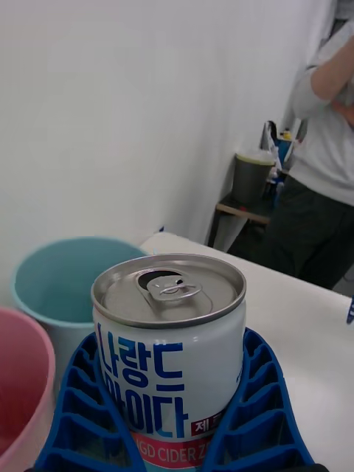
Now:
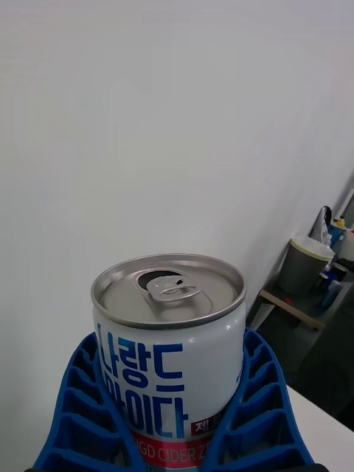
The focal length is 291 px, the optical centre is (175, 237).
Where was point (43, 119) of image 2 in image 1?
out of view
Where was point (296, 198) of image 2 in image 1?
[227, 107]
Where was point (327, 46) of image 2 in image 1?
out of view
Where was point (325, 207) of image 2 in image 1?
[269, 122]
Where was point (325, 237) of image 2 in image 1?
[273, 150]
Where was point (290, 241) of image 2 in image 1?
[236, 155]
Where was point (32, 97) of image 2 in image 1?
out of view
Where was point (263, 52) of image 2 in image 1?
out of view
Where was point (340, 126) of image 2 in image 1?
[255, 29]
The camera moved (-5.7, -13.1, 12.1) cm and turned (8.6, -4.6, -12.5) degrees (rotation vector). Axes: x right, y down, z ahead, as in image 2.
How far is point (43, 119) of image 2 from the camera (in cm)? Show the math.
Match in image 1: out of view, so can't triangulate
Depth by eye ~ 20.7 cm
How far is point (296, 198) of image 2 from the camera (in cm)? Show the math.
Match in image 1: (227, 107)
Lens distortion: small
With the camera's turn undone = (227, 107) rotated by (-8.6, 4.6, 12.5) degrees = (270, 170)
Shift in y = 170 - 198 = -28 px
Pixels from centre = 170 - 237 = -67 px
Depth = (focal length * move down - pixels from centre * move ahead) / shift = (291 * (-13.1) - (-67) * 12.1) / (-28) = (-3812.1 - (-810.7)) / (-28) = -3001.4 / (-28) = 107.2 cm
